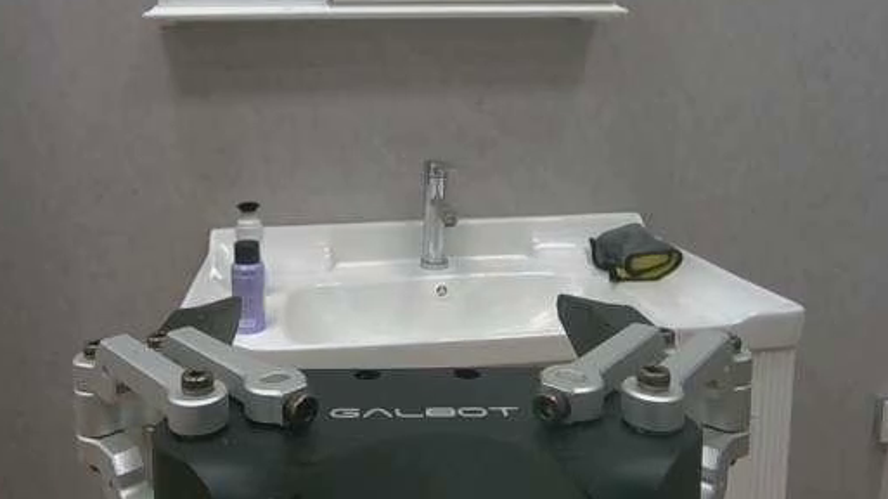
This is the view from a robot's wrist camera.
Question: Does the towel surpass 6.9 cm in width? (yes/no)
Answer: Yes.

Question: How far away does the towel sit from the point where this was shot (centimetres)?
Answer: 110.8 cm.

